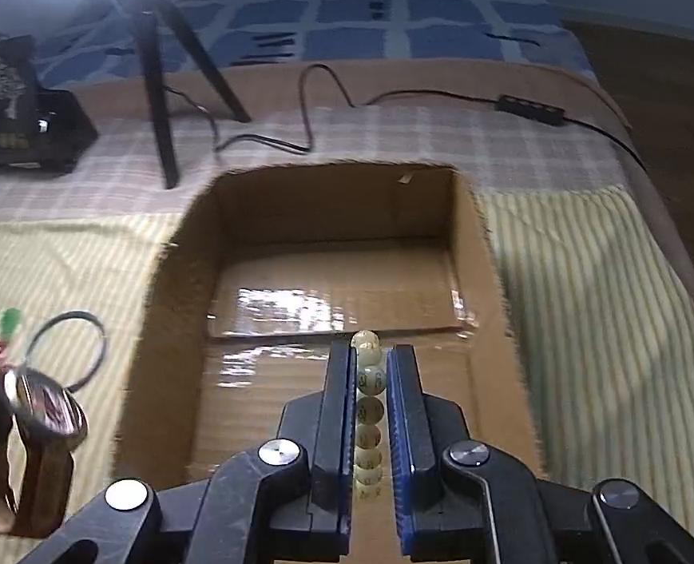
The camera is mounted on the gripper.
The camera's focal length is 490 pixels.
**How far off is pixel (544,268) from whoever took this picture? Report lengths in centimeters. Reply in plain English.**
It's 31.1 centimetres away.

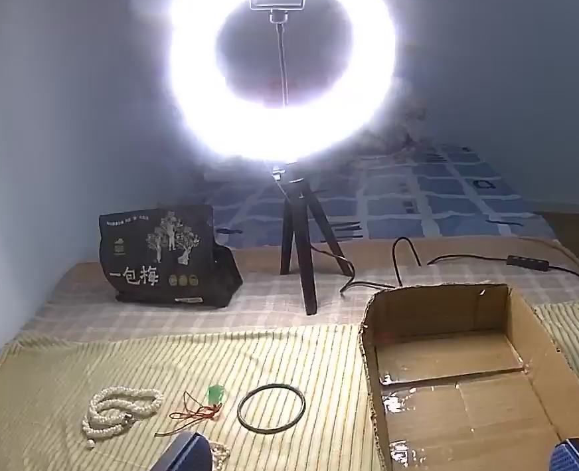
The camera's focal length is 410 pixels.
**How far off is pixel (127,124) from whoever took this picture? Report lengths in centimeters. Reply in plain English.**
It's 103.4 centimetres away.

